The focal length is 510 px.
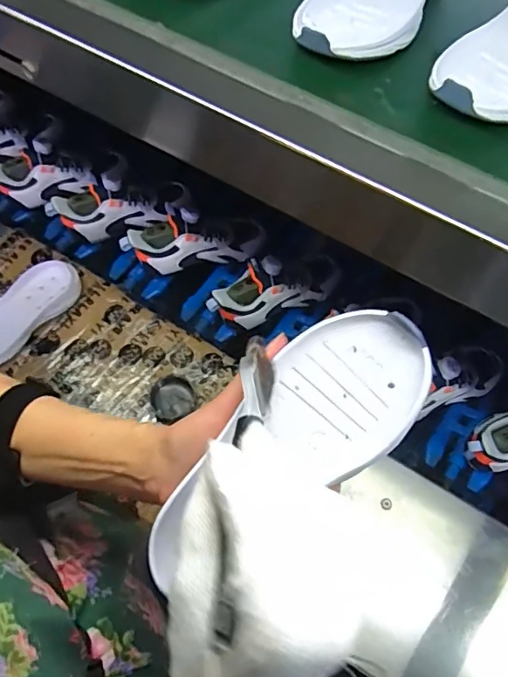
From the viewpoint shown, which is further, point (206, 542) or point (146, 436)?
point (146, 436)

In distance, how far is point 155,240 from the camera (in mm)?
776

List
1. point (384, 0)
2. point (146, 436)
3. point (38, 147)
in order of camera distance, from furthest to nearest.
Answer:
point (38, 147), point (384, 0), point (146, 436)

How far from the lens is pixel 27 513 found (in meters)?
0.395

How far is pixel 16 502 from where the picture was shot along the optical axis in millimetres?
387

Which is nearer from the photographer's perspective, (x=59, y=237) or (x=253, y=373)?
(x=253, y=373)

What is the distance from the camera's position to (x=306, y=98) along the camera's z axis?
408mm

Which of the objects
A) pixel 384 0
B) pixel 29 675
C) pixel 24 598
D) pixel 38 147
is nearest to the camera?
pixel 29 675

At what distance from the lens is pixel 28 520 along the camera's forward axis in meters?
0.400

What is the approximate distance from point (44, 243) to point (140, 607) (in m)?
0.625

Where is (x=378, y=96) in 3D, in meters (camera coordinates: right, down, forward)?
(0.099, -0.188, 0.410)

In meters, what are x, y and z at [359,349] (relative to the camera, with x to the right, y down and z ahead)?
(0.063, 0.007, 0.296)

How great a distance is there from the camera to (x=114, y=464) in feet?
1.133

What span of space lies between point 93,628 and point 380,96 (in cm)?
45.4

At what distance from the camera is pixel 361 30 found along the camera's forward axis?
1.402 feet

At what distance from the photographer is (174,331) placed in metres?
0.745

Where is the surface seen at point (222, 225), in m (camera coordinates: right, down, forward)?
(-0.044, -0.165, 0.784)

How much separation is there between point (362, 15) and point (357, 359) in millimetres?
311

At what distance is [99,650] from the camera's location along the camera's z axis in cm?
35.5

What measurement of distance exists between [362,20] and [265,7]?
0.105 meters

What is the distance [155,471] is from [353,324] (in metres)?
0.160

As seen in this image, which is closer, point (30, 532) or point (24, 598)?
point (24, 598)

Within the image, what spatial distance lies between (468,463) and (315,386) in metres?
0.455
